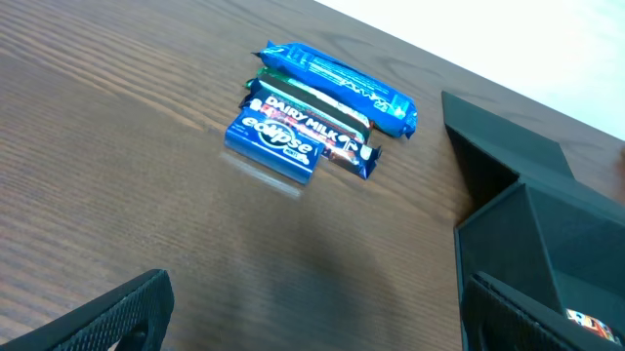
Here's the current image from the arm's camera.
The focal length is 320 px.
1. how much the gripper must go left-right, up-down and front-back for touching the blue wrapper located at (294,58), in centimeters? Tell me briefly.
Move 2.1 cm left, 3.7 cm up and 27.1 cm forward.
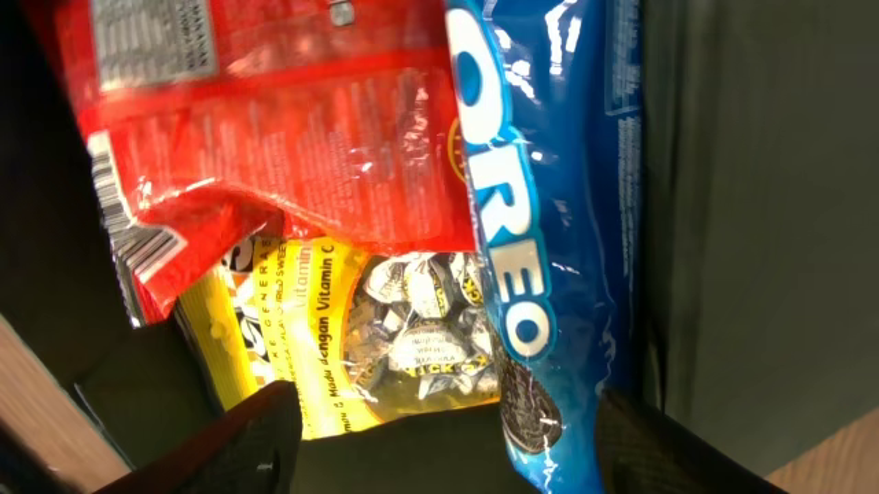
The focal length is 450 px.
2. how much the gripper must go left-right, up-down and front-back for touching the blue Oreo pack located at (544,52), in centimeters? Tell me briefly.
Move 2.2 cm right, 6.8 cm up and 2.9 cm forward.
